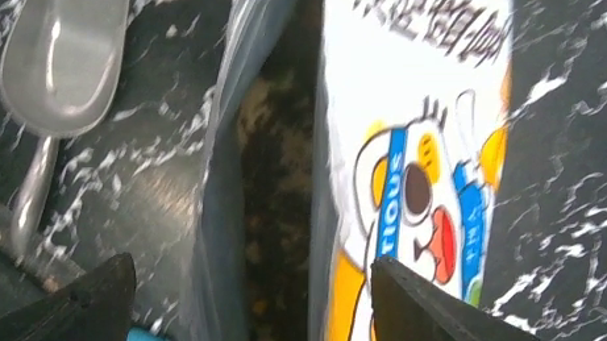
the scoop near (63,52) sideways correction: 5.6 inches to the left.
end effector approach distance the scoop near (63,52): 9.8 inches.
